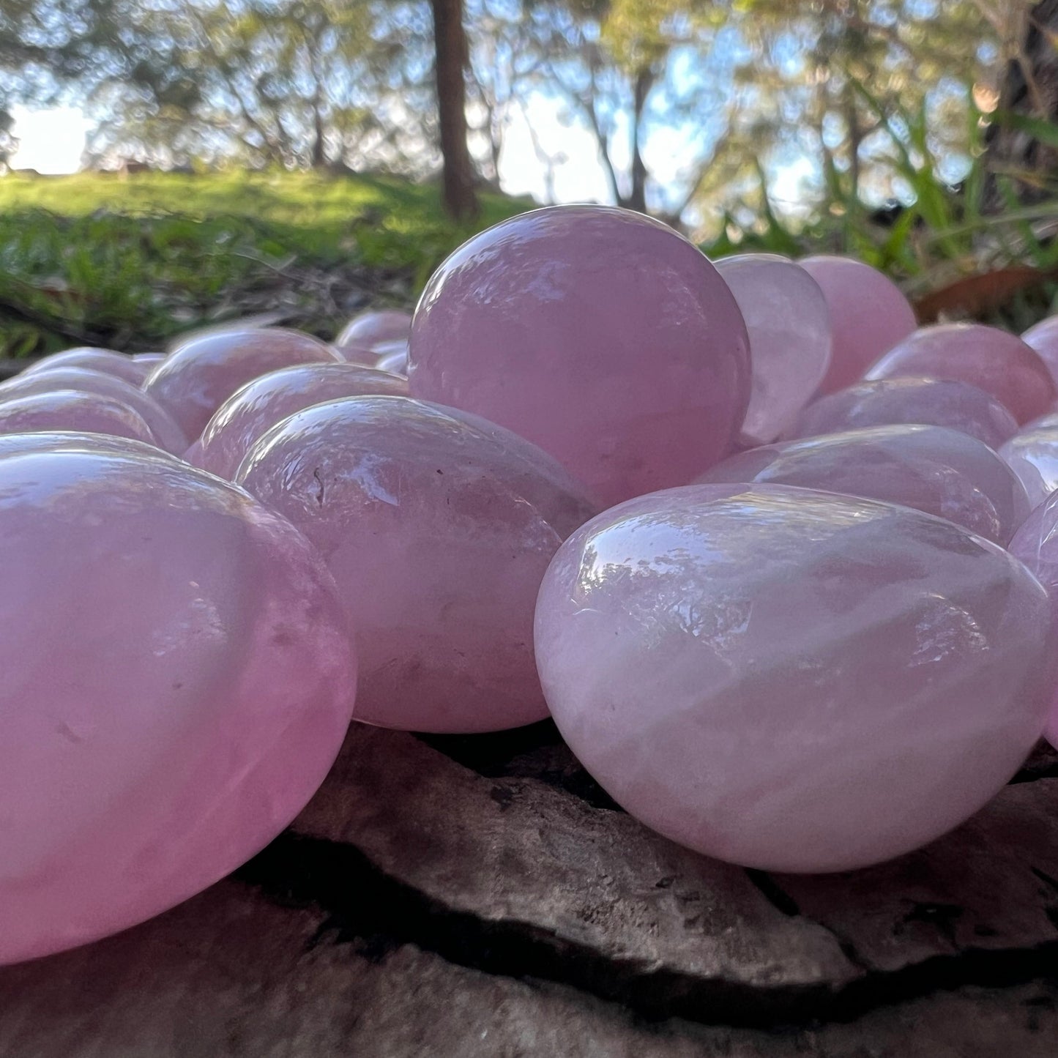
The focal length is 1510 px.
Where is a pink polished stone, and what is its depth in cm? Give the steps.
Pixel: (425, 553)
Edges: (340, 400), (518, 724)
Apparent size = √((518 - 340)² + (724 - 400)²) = 370 px
Real size ≈ 2.5 cm
Depth = focal length × real size / apparent size = 1510 × 2.5 / 370 = 10.2 cm
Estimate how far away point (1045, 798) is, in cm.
10.1
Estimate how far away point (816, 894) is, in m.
0.09
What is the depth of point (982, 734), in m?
0.09
